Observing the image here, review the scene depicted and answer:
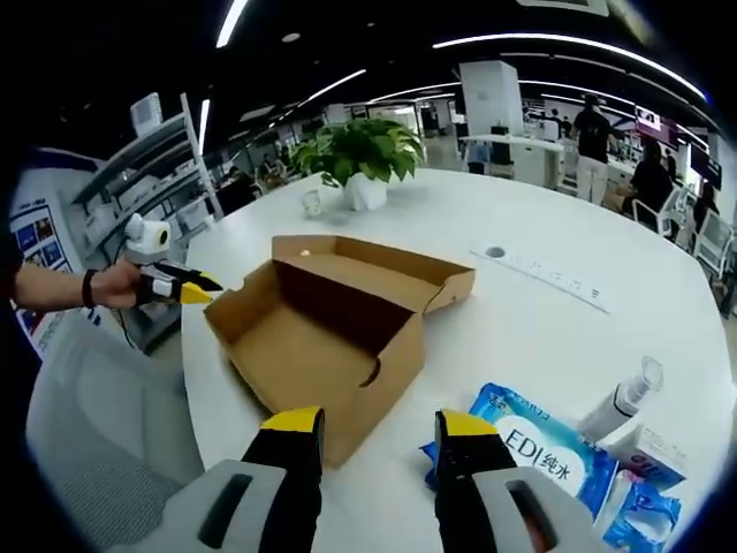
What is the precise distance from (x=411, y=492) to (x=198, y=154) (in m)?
2.41

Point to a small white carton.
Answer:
(651,452)

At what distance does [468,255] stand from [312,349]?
0.33 meters

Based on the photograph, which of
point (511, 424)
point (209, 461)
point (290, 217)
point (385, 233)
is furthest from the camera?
point (290, 217)

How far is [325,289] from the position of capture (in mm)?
321

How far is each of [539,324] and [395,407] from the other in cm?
22.4

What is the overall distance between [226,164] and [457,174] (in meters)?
5.65

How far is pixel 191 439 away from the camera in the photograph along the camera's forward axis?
0.23 meters

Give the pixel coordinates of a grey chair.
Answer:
(104, 427)

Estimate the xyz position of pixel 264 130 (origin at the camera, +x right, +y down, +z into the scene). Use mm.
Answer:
(-2730, -3985, 4361)

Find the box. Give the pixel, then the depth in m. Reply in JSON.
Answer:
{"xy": [328, 339], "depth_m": 0.338}

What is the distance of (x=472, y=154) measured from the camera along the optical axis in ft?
10.54

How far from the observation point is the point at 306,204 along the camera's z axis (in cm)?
76.4

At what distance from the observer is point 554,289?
0.33 metres

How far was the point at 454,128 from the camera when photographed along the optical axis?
14.519ft

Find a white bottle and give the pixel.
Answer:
(622, 398)

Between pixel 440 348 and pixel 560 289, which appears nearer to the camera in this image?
pixel 440 348

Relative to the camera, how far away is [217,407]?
271 mm

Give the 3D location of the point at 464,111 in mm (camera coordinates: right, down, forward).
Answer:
(1972, -4256, 4119)

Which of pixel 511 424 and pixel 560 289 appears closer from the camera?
pixel 511 424

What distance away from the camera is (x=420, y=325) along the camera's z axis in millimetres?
234
